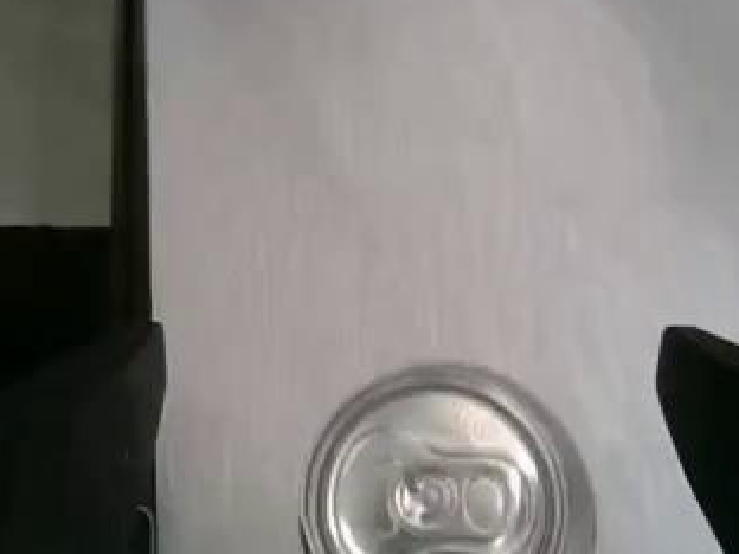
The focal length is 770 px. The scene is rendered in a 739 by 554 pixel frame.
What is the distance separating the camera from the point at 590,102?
33.2 centimetres

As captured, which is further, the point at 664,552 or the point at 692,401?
the point at 664,552

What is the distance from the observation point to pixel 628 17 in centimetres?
34.6

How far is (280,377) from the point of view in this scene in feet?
1.034

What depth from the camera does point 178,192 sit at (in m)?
0.364

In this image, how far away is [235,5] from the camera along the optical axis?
405 mm

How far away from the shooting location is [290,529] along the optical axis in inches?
11.37

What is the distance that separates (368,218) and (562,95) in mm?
102

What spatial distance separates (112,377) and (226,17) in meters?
0.356

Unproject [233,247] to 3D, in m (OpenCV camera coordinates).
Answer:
(-0.061, -0.014, 0.345)

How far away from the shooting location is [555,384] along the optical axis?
288 mm

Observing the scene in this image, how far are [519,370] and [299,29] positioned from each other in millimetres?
210

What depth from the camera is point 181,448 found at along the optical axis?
0.312m

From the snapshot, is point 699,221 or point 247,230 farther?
point 247,230

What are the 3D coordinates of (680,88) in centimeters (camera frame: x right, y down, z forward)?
(13.3, -8.0, 32.6)

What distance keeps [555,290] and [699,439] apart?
20.8cm

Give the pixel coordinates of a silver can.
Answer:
(448, 503)

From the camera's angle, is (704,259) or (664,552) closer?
(664,552)
